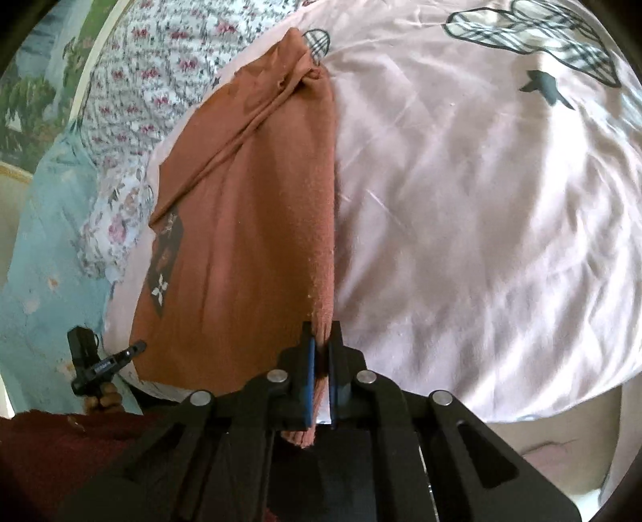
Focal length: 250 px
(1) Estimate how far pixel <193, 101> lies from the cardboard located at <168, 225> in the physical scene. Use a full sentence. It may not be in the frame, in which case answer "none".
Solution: none
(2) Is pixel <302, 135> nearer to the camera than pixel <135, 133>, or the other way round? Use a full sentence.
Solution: Looking at pixel <135, 133> and pixel <302, 135>, the camera sits closer to pixel <302, 135>.
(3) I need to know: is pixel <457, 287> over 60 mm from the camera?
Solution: yes
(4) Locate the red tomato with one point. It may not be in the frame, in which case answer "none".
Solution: none
